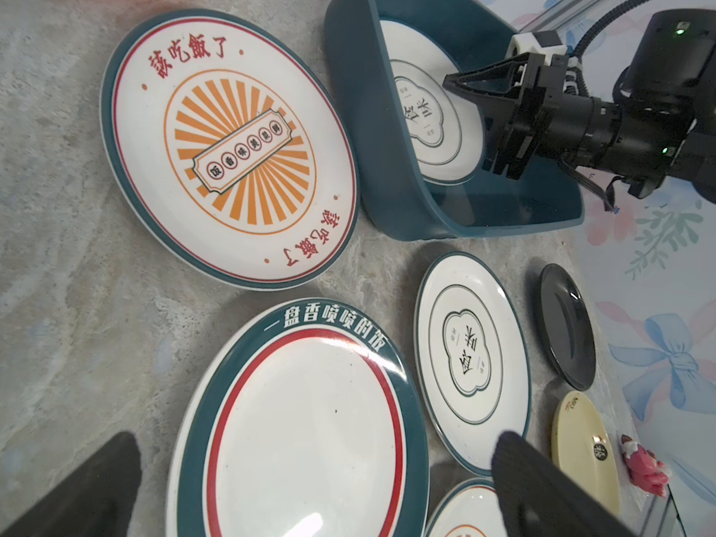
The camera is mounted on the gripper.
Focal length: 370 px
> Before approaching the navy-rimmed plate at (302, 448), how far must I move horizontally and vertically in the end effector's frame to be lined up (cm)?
left 1.1 cm, down 12.2 cm
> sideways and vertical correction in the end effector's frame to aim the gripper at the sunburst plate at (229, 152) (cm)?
left 6.2 cm, up 2.4 cm
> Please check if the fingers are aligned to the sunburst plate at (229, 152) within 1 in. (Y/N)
N
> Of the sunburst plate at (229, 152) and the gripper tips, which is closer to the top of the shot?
the sunburst plate at (229, 152)
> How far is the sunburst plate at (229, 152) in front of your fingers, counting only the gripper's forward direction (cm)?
18.3 cm
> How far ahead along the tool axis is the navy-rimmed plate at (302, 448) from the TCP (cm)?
8.4 cm
